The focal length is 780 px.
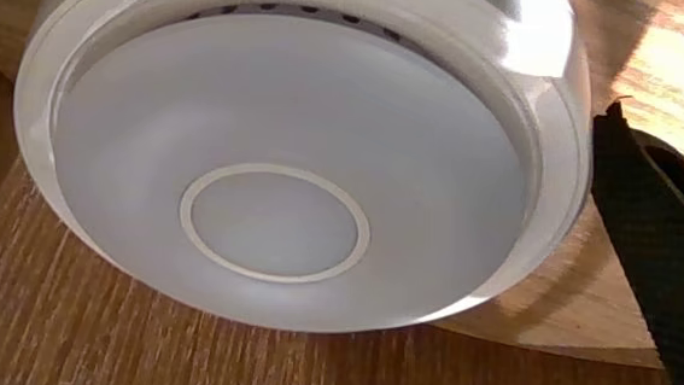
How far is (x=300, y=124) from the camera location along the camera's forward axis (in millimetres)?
96

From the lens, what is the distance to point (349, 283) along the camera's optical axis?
11.5 cm

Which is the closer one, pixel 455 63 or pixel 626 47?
pixel 455 63

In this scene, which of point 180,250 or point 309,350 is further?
point 309,350

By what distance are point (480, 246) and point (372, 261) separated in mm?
15

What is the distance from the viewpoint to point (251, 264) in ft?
0.37

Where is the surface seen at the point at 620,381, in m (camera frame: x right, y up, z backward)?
(0.075, -0.052, -0.235)

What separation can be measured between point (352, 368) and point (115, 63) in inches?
5.31

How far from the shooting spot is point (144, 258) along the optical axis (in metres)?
0.12

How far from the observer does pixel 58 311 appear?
162 millimetres

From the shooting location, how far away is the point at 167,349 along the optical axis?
7.11 inches

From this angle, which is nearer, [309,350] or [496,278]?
[496,278]

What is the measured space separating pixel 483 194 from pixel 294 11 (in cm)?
3.4

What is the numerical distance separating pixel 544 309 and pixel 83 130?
152mm

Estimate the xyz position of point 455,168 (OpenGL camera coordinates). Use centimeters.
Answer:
(1.4, 0.3, -10.1)

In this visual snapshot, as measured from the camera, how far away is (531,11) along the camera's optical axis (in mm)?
97

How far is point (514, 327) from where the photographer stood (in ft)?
0.75

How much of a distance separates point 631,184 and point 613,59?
52 millimetres

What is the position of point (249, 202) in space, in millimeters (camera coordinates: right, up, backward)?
(-13, -1, -104)

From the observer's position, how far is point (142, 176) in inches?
4.12
